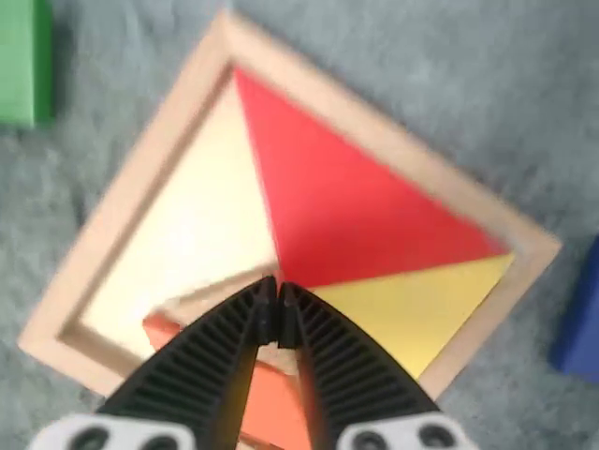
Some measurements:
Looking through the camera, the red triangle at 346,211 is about 12.6 cm away.
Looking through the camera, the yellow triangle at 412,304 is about 13.3 cm away.
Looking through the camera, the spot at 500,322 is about 13.4 cm away.
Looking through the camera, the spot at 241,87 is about 12.0 cm away.
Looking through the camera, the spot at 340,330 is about 10.4 cm away.
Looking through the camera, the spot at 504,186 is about 13.4 cm away.
